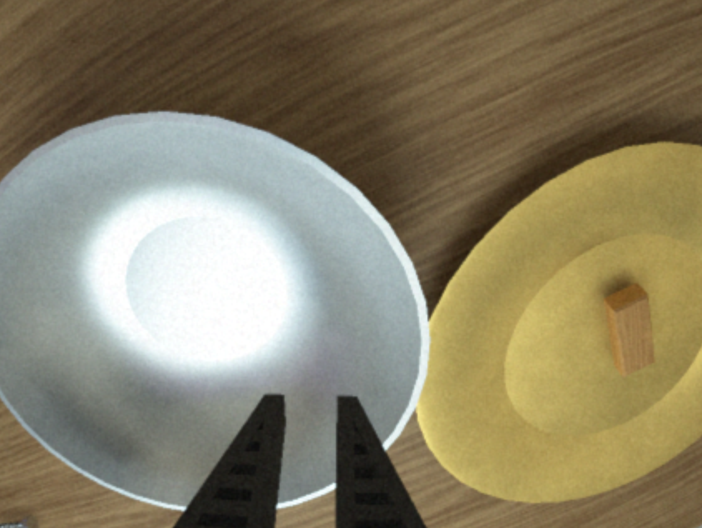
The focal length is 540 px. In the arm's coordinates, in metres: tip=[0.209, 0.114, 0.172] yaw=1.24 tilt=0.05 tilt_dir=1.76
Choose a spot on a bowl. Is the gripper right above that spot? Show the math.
Bowl: at (190, 302)
Going straight down, the gripper lands at: (313, 211)
Error right in the picture ≈ -0.057 m
Error up in the picture ≈ -0.050 m
Picture right, in the arm's axes = (cos(yaw), sin(yaw)) = (cos(1.24), sin(1.24)) = (0.325, 0.946)
Picture up, in the arm's axes = (-sin(yaw), cos(yaw)) = (-0.946, 0.325)
Move = error right · picture right + error up · picture up = -0.057 · (0.325, 0.946) + (-0.050) · (-0.946, 0.325) = (0.029, -0.070) m
New position = tip + move = (0.209, 0.114) + (0.029, -0.070) = (0.238, 0.044) m
Length of the move = √(0.029² + (-0.070)²) = 0.076 m
Lined up (within 0.02 m)? 0.076 ≥ 0.02, so no
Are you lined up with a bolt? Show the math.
Bolt: at (25, 523)
Going straight down, the gripper lands at: (313, 211)
Error right in the picture ≈ -0.213 m
Error up in the picture ≈ -0.240 m
Picture right, in the arm's axes = (cos(yaw), sin(yaw)) = (cos(1.24), sin(1.24)) = (0.325, 0.946)
Picture up, in the arm's axes = (-sin(yaw), cos(yaw)) = (-0.946, 0.325)
Move = error right · picture right + error up · picture up = -0.213 · (0.325, 0.946) + (-0.240) · (-0.946, 0.325) = (0.158, -0.279) m
New position = tip + move = (0.209, 0.114) + (0.158, -0.279) = (0.367, -0.165) m
Length of the move = √(0.158² + (-0.279)²) = 0.321 m
Lined up (within 0.02 m)? 0.321 ≥ 0.02, so no
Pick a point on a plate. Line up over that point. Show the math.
Plate: at (548, 337)
Going straight down, the gripper lands at: (313, 211)
Error right in the picture ≈ 0.119 m
Error up in the picture ≈ -0.072 m
Picture right, in the arm's axes = (cos(yaw), sin(yaw)) = (cos(1.24), sin(1.24)) = (0.325, 0.946)
Picture up, in the arm's axes = (-sin(yaw), cos(yaw)) = (-0.946, 0.325)
Move = error right · picture right + error up · picture up = 0.119 · (0.325, 0.946) + (-0.072) · (-0.946, 0.325) = (0.107, 0.089) m
New position = tip + move = (0.209, 0.114) + (0.107, 0.089) = (0.316, 0.203) m
Length of the move = √(0.107² + 0.089²) = 0.139 m
Lined up before the move (within 0.02 m)? 0.139 ≥ 0.02, so no
